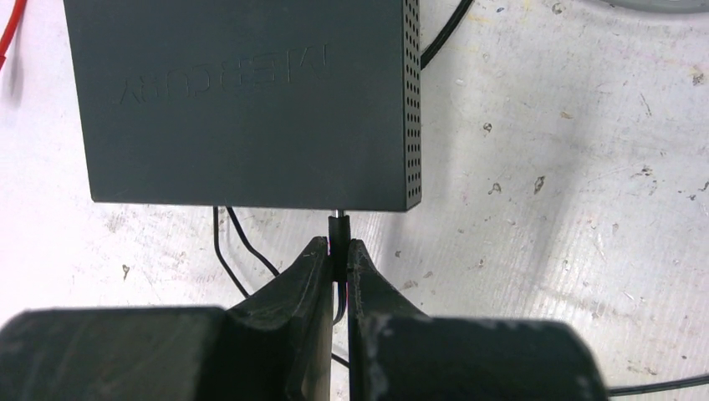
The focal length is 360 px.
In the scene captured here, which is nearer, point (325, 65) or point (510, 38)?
point (325, 65)

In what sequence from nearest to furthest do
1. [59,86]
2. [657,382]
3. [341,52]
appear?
1. [341,52]
2. [657,382]
3. [59,86]

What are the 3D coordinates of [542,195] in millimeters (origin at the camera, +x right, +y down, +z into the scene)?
(110, -5, 209)

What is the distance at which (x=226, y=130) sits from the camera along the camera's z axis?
0.445 feet

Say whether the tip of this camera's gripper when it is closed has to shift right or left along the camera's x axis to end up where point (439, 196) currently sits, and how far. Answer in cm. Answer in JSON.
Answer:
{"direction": "right", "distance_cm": 5.9}

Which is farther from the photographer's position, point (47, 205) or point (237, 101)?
point (47, 205)

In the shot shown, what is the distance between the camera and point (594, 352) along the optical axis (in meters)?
0.20

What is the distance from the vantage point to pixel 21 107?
1.004 feet

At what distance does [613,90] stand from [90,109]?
0.27 m

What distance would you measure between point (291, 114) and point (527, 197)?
152mm

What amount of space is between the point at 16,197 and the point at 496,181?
0.39 metres

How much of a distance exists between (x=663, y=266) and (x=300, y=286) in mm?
208

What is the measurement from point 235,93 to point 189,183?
4.3cm

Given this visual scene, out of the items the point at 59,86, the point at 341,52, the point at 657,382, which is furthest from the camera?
the point at 59,86

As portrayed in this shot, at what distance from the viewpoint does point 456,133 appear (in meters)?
0.22

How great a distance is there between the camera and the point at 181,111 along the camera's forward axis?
14.1cm

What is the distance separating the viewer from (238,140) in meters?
0.14

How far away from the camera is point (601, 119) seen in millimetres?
202

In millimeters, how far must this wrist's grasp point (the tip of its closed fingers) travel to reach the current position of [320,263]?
39

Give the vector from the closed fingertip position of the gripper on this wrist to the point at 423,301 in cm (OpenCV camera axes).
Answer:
(4.9, 4.3, 7.5)

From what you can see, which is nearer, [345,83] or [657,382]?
[345,83]

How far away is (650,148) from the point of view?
19.6 cm

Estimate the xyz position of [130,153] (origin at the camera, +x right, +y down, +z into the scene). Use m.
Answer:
(-0.096, -0.022, 0.155)

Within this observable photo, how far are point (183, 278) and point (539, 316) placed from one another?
241mm

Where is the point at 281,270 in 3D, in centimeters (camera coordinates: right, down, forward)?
(-4.9, 4.5, 24.8)

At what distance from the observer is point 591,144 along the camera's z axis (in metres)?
0.20

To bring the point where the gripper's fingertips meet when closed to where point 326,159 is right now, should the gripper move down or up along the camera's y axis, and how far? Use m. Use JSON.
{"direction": "up", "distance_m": 0.033}
